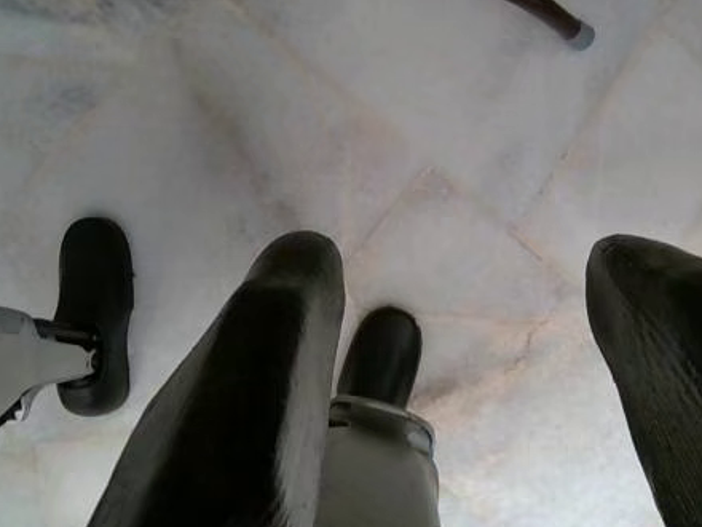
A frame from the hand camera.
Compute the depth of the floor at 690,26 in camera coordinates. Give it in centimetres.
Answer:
61.8
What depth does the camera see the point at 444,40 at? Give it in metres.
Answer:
0.637
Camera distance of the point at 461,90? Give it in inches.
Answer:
25.1
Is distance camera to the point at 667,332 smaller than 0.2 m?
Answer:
Yes.
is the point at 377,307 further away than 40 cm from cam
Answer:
Yes.
